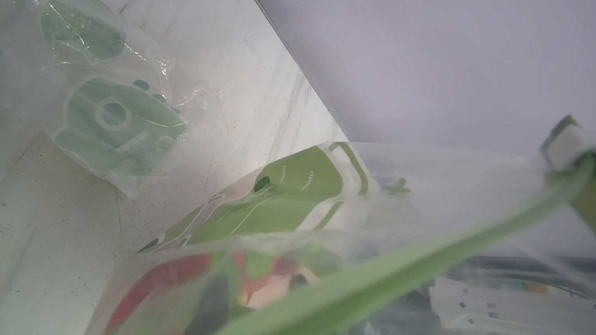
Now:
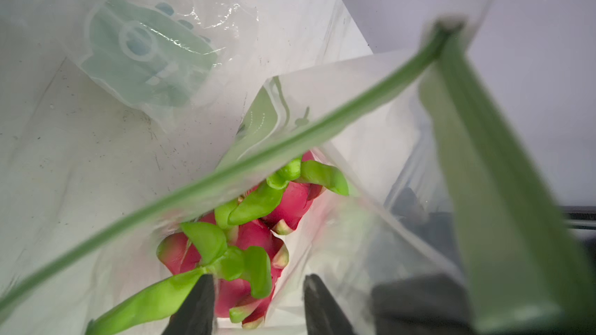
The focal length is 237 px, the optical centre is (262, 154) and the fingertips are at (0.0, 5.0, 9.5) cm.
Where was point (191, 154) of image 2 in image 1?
[155, 215]
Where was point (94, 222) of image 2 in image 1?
[47, 288]
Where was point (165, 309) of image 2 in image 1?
out of view
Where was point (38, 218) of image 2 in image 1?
out of view
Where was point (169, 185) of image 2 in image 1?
[130, 247]
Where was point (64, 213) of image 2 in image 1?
[18, 279]
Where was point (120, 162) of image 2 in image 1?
[83, 225]
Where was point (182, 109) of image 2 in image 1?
[149, 174]
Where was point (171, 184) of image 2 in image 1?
[133, 246]
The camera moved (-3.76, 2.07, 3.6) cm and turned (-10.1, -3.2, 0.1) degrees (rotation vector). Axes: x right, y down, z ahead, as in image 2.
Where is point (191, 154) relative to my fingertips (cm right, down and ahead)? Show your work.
Match in image 1: (155, 215)
Lens distortion: small
Corrected for the turn = (155, 215) rotated by (10.1, 3.2, -0.1) degrees = (173, 171)
Disparity in x = 173 - 191 = -18 px
Pixels from centre = 173 - 262 = -89 px
Depth = (focal length * move right - pixels from centre * move ahead) / disparity = (237 * (-3.76) - (-89) * 3.6) / (-18) = (-891.12 - (-320.4)) / (-18) = -570.72 / (-18) = 31.7 cm
Right of the camera = (x - centre x) * depth / focal length = (191 - 262) * 31.7 / 237 = -9.5 cm
Down from the camera = (y - centre y) * depth / focal length = (154 - 154) * 31.7 / 237 = 0.0 cm
From the fingertips = (right, down, depth) - fingertips = (-9.5, 0.0, 31.7) - (0.0, 5.0, 9.5) = (-9.5, -5.0, 22.2) cm
Between the fingers? no
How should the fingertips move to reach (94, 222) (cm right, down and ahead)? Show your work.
Match in image 1: (47, 288)
Lens distortion: small, but non-square pixels can throw off triangulation
Depth ≈ 25.2 cm
Right of the camera ≈ -18.0 cm
Down from the camera ≈ 6.8 cm
From the fingertips = (right, down, depth) - fingertips = (-18.0, 6.8, 25.2) - (0.0, 5.0, 9.5) = (-18.0, 1.8, 15.7) cm
Between the fingers? no
